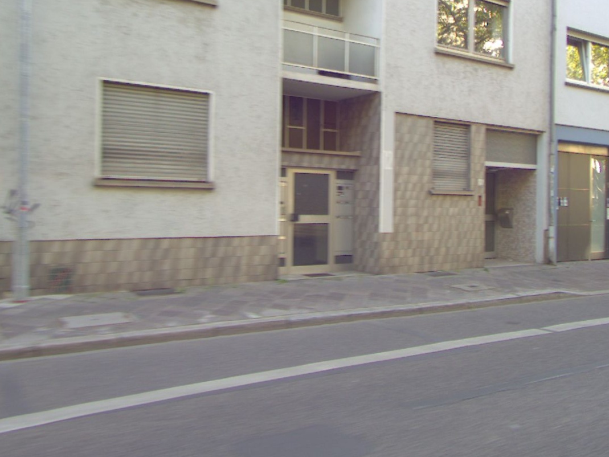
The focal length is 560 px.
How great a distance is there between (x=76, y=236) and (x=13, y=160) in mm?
1334

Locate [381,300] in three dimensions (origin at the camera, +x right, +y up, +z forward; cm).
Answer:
(113, -101, 840)

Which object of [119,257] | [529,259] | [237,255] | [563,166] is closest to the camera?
[119,257]

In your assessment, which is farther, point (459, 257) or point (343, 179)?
point (459, 257)

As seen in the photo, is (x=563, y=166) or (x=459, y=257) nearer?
(x=459, y=257)

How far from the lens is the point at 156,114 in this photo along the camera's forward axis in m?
8.64

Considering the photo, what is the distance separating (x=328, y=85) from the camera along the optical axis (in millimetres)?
10847

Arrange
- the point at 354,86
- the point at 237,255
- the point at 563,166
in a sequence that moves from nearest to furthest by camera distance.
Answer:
the point at 237,255 < the point at 354,86 < the point at 563,166

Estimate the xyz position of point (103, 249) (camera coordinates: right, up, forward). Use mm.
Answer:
(-2996, -309, 8265)

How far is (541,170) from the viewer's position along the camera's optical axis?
13919 mm

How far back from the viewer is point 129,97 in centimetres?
839

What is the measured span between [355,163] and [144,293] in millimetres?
5405

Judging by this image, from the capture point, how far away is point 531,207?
46.3 feet

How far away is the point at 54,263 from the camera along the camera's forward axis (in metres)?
7.88

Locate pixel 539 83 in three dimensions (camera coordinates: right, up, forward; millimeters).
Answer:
(5661, 3379, 13695)

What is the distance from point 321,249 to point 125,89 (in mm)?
5971

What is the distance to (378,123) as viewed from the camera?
1101 cm

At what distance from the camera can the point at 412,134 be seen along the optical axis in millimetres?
11584

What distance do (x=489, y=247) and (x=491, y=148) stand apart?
2.93 meters

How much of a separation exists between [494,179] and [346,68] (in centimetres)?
609

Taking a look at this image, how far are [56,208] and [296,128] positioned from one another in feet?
22.9

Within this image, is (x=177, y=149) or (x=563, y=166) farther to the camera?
(x=563, y=166)

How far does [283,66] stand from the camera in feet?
32.4
